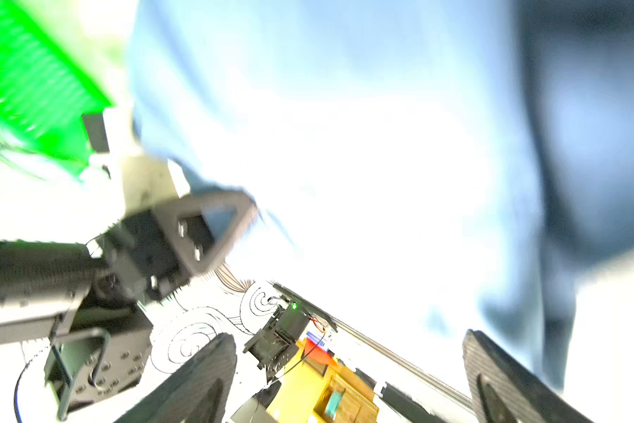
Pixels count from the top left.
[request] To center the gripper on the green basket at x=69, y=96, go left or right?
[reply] left
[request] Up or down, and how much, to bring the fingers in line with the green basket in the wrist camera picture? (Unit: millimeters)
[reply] 74 mm up
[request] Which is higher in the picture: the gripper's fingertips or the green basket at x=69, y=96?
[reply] the green basket at x=69, y=96
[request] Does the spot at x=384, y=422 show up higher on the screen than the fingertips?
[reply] no
